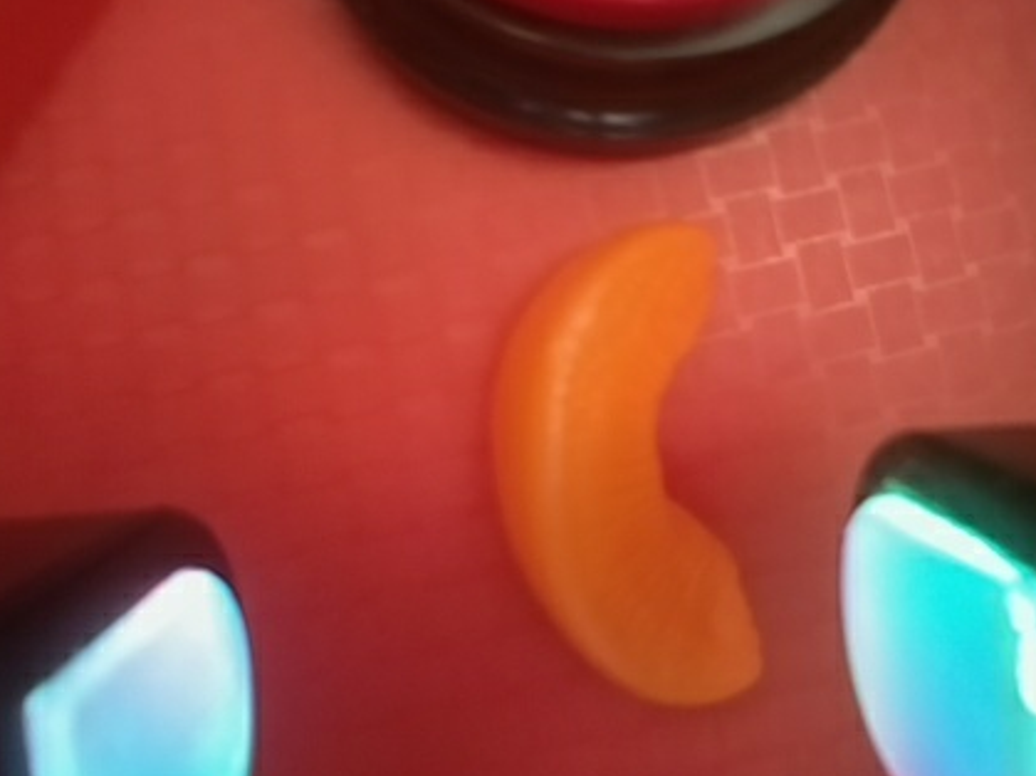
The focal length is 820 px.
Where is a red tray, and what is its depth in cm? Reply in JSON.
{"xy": [149, 245], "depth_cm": 11.1}
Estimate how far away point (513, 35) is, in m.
0.097
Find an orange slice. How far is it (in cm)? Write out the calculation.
Pixel: (624, 567)
Edges: (592, 250), (644, 694)
Size in the image = √((644 − 592)² + (694 − 250)²) = 447 px
Physical size ≈ 5.3 cm
Distance = focal length × physical size / size in the image = 820 × 5.3 / 447 = 9.7 cm
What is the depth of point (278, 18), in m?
0.115
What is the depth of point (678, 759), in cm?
10.5
